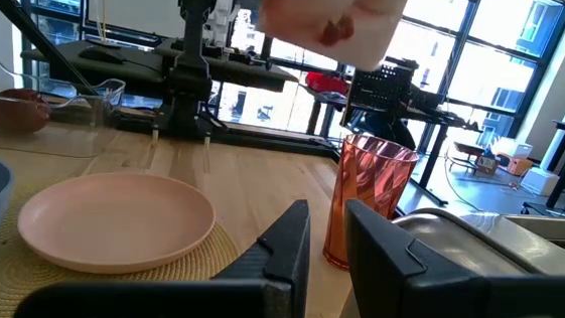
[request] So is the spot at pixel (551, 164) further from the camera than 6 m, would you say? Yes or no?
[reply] no
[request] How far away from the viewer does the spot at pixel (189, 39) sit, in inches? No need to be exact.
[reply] About 25 in.
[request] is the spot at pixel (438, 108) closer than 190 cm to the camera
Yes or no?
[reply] no
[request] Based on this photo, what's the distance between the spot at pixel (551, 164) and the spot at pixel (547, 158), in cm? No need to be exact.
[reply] ~10 cm
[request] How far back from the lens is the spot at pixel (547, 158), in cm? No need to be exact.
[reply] 387 cm.
